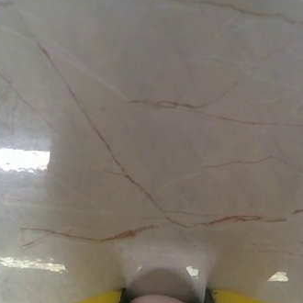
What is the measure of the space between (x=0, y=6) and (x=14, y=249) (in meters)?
0.05

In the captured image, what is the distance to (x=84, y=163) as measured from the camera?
71 mm

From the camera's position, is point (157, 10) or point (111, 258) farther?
point (111, 258)

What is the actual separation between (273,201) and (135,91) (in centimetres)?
3.6

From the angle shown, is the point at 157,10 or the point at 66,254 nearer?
the point at 157,10

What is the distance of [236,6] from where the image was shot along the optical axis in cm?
5.6

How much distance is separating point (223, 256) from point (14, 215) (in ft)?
0.16

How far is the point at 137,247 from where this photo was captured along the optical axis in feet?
0.27

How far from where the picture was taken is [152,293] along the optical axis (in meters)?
0.09

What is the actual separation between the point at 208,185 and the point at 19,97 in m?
0.04

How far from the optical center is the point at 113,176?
0.07 metres

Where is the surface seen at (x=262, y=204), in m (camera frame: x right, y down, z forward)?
(0.023, 0.011, 0.074)

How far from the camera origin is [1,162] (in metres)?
0.07

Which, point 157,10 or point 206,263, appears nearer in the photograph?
point 157,10

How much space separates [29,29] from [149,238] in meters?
0.05

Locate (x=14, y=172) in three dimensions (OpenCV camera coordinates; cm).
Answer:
(-2.8, 0.4, 7.3)

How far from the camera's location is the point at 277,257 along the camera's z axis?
8.0 cm

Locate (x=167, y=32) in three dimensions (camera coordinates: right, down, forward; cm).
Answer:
(0.3, -1.9, 5.8)

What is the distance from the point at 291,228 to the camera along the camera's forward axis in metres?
0.08

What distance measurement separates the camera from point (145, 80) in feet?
0.20
